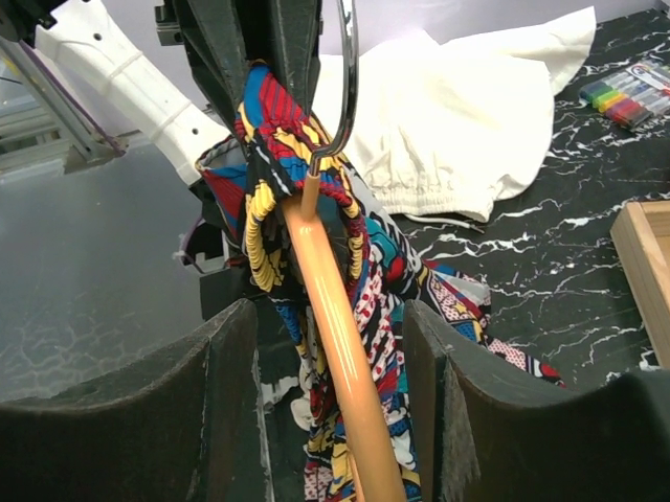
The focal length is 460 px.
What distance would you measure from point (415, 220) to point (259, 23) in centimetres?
43.0

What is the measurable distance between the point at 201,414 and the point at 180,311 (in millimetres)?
516

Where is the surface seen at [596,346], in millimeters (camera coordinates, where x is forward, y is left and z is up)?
(458, -272, -100)

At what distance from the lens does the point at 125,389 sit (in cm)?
7.5

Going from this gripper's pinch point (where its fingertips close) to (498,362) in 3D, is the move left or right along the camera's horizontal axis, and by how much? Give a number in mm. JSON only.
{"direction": "right", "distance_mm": 35}

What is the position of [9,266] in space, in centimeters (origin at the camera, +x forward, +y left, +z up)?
(67.7, 47.6, -2.2)

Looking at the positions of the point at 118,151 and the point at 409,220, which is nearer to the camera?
the point at 409,220

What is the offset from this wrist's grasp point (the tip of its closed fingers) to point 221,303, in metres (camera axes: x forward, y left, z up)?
(0.421, 0.138, -0.047)

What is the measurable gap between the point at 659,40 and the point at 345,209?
0.85 m

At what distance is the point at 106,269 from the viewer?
64.0cm

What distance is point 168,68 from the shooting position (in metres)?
0.74

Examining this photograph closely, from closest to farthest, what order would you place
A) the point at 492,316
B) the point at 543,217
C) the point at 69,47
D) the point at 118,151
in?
the point at 69,47 < the point at 492,316 < the point at 543,217 < the point at 118,151

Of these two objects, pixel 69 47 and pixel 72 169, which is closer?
pixel 69 47

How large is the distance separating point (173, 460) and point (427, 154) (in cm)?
57.1

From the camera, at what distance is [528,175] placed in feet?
1.90

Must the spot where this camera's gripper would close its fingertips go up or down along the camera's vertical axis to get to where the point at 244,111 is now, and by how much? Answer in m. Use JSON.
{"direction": "up", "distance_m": 0.071}

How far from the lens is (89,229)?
0.69 m

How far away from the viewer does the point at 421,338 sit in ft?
0.35

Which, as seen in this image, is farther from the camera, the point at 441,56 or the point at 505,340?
the point at 441,56

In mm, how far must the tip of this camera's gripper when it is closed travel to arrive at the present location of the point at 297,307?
29

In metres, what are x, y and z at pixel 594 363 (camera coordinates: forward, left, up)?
(0.449, -0.265, -0.115)

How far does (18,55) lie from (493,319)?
28.25 inches

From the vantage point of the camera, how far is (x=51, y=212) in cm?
73.0

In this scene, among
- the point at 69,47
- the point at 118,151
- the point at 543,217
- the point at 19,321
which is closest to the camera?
the point at 69,47

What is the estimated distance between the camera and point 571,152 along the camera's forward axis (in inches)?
24.24

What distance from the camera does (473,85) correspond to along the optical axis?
61.2 centimetres

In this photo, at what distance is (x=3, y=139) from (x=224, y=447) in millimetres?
985
